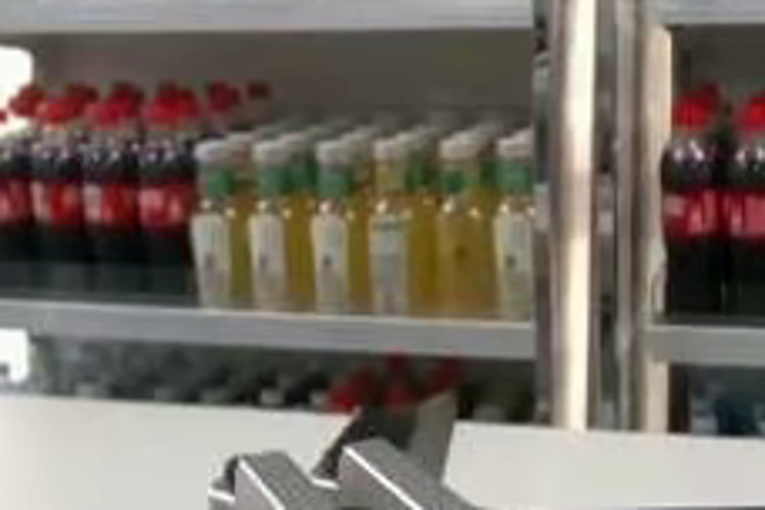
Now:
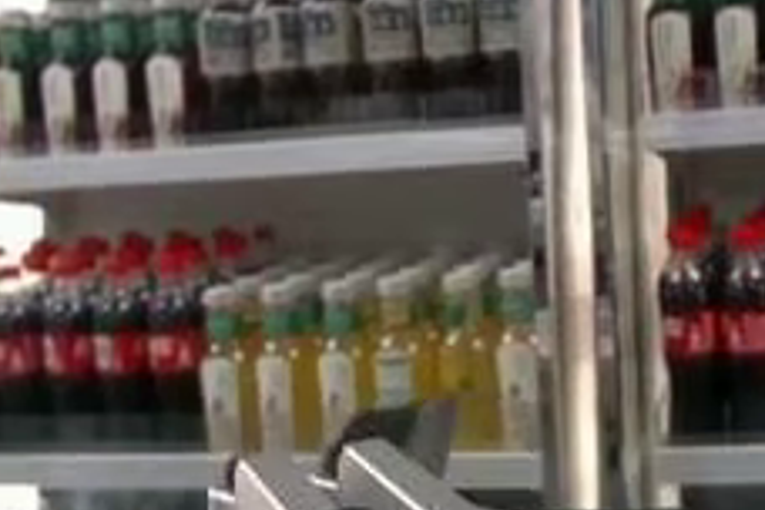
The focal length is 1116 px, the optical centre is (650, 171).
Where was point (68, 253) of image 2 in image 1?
[57, 100]
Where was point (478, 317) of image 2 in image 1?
[475, 186]
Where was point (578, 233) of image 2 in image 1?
[581, 110]
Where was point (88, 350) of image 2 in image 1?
[78, 199]
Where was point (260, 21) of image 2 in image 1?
out of view
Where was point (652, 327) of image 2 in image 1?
[651, 204]
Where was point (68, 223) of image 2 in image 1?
[57, 68]
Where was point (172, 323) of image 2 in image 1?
[163, 177]
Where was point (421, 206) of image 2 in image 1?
[419, 70]
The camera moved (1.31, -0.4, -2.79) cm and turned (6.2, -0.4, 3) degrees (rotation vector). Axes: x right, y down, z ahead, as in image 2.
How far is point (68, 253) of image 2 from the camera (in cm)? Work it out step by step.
Same point in image 1: (57, 100)
Lens distortion: small
With the camera's turn undone = (57, 100) rotated by (-6.2, 0.4, -3) degrees = (67, 252)
Shift in x = 67 − 68 = -1 px, too small to triangulate
Depth ≈ 146.9 cm
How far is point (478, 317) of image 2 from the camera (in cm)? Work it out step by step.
Same point in image 1: (475, 186)
Lens distortion: small
With the camera's turn undone = (475, 186) rotated by (-6.2, 0.4, -3) degrees = (486, 316)
Shift in x = 486 − 478 = 8 px, too small to triangulate
Depth ≈ 125.1 cm
